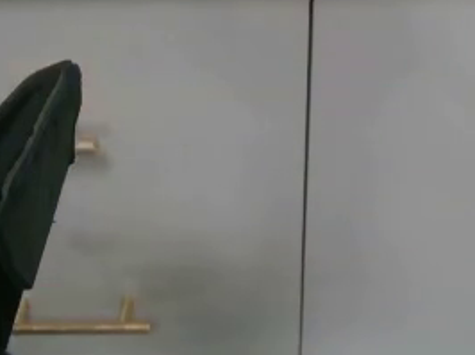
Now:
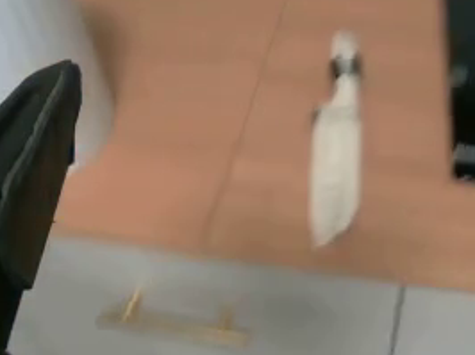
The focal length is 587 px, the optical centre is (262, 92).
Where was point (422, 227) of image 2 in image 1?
out of view
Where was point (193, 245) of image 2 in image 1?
out of view
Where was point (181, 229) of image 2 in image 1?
out of view
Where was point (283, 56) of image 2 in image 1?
out of view
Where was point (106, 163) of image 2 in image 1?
out of view
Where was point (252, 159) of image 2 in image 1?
out of view
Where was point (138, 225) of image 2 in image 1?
out of view
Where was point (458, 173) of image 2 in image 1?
out of view
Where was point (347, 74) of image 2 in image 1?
out of view
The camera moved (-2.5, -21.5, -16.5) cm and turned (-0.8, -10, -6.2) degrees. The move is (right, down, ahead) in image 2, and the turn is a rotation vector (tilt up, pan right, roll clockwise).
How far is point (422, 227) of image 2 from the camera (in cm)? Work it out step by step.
In image 1: out of view, so can't triangulate
Depth by eye ≈ 47.4 cm
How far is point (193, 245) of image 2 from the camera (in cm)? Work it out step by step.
In image 1: out of view, so can't triangulate
Depth by eye ≈ 47.2 cm
